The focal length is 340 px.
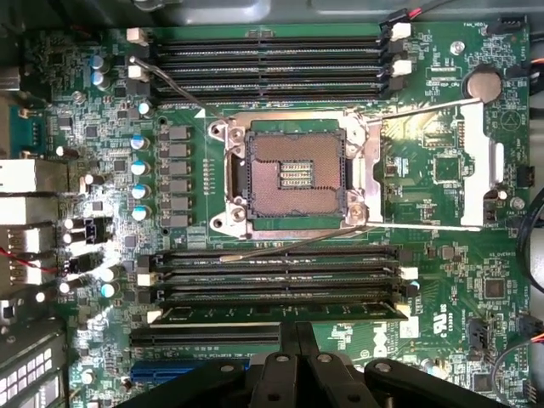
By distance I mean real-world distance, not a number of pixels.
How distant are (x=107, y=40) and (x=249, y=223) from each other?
141 mm

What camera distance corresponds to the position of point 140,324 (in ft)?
0.672

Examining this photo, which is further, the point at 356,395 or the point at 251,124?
the point at 251,124

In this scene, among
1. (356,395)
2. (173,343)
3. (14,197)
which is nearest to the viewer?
(356,395)

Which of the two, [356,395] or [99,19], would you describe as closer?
[356,395]

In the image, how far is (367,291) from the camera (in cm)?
20.1

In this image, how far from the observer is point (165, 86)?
198mm

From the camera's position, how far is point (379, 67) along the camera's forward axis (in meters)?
0.198

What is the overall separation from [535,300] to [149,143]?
0.835 ft

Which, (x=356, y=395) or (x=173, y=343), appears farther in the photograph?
(x=173, y=343)

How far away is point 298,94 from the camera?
0.649 feet

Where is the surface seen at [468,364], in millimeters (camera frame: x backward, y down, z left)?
(-204, 97, -122)

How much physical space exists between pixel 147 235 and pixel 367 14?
0.605 feet

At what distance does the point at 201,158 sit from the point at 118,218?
0.062m

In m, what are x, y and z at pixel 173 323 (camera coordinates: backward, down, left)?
(-0.176, 0.061, 0.052)

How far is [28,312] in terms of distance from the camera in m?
0.193

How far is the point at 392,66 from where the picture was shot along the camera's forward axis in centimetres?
18.8

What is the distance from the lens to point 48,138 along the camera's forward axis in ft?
0.660

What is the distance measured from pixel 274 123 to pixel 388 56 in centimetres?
7.5

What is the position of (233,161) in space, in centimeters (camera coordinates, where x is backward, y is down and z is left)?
(-20.1, -2.8, 2.3)

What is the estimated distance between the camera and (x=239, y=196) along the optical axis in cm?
20.0

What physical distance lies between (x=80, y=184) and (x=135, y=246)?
49mm

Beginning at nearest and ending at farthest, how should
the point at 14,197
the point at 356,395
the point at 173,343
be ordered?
the point at 356,395 < the point at 14,197 < the point at 173,343
